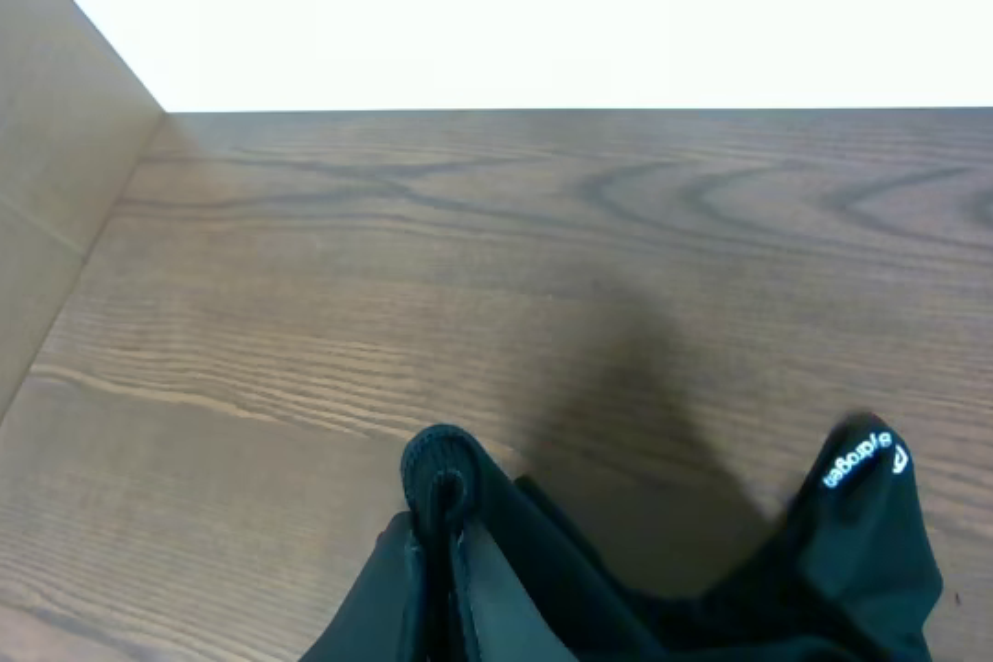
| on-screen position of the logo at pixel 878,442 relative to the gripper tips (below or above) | above |
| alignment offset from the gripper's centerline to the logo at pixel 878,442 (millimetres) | 279 right / 156 down |
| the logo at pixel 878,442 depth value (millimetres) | 375 |
